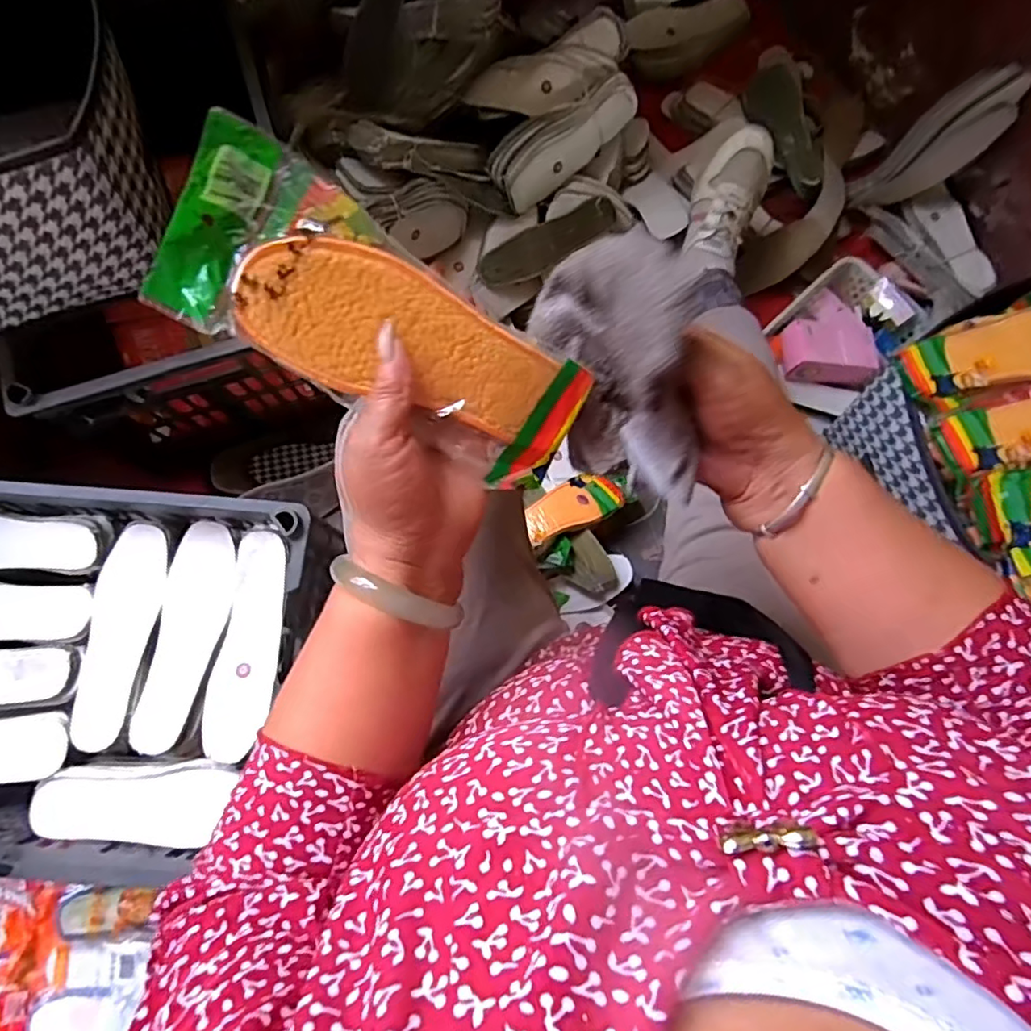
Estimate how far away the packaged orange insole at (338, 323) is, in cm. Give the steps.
Edges: (178, 197), (575, 420)
Physical size ≈ 22.4 cm
Size in the image = √((575 - 178)² + (420 - 197)²) = 455 px
Focal length ≈ 580 px
Distance from the camera = focal length × physical size / size in the image = 580 × 22.4 / 455 = 28.6 cm
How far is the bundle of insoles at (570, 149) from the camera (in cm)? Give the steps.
Edges: (501, 189), (629, 80)
Physical size ≈ 24.7 cm
Size in the image = √((629 - 501)² + (189 - 80)²) = 168 px
Distance from the camera = focal length × physical size / size in the image = 580 × 24.7 / 168 = 85.3 cm
